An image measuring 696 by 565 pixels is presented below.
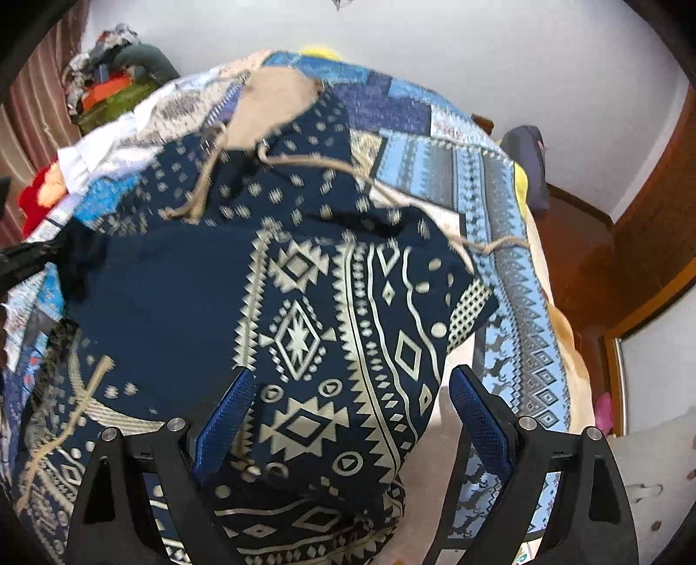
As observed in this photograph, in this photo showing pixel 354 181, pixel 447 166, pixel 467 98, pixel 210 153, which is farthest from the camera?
pixel 467 98

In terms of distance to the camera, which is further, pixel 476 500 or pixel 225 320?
pixel 225 320

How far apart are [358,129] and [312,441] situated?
0.341m

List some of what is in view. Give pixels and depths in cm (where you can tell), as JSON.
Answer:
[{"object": "plain white wall", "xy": [479, 52]}, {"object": "plain navy panel", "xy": [174, 296]}, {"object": "bed", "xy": [500, 209], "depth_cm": 25.5}]

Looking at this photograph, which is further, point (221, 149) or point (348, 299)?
point (221, 149)

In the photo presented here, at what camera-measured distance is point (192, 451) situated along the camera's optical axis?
0.187ft

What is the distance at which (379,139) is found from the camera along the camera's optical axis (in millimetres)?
296

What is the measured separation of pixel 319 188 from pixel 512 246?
0.194 metres

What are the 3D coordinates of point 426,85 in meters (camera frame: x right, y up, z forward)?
(0.375, 1.030, 0.993)

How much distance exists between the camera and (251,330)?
154 millimetres

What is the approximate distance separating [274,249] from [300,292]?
3.8cm

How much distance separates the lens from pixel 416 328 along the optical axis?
137mm

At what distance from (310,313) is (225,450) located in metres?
0.094

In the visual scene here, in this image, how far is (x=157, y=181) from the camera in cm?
23.6

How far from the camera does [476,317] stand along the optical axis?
148 mm

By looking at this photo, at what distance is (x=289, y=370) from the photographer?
13.8 cm

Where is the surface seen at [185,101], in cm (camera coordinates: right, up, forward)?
(-37.8, 43.6, 40.4)

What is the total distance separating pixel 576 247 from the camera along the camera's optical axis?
3.504 feet
